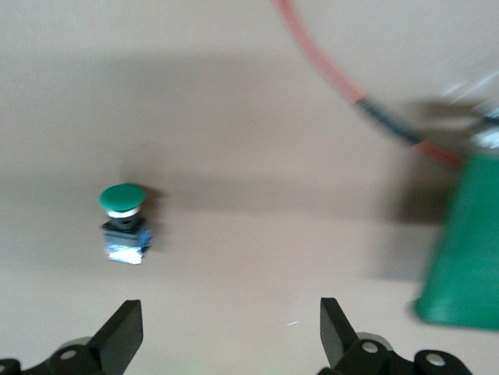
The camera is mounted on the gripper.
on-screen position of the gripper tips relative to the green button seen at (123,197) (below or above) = below
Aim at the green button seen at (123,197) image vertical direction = up
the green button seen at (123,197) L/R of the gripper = left
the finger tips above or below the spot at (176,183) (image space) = below
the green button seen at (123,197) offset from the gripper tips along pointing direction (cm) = 11.8
